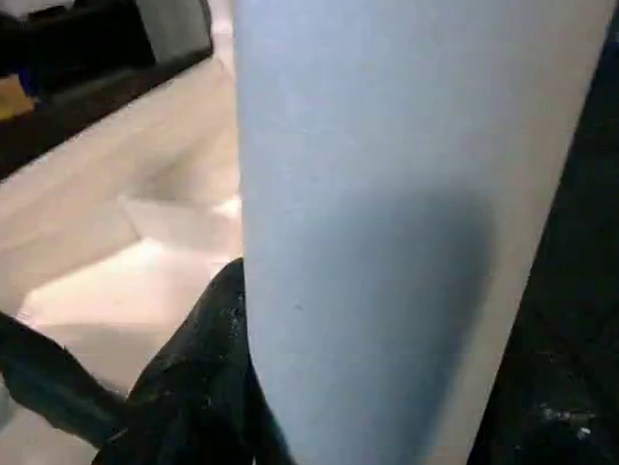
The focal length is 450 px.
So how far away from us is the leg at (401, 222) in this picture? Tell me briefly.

The range from the camera to the leg at (401, 222) is 5.1 centimetres.

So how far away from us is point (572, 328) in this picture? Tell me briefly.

The range from the camera to point (572, 328) is 27.4 centimetres.

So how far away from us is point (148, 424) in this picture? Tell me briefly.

The range from the camera to point (148, 424) is 6.0 centimetres.

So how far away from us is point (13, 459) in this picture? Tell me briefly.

The range from the camera to point (13, 459) is 24.3 centimetres.

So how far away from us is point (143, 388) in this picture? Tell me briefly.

The range from the camera to point (143, 388) is 6.6 centimetres.

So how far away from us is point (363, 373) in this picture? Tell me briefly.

The range from the camera to point (363, 373) is 6.0 centimetres.

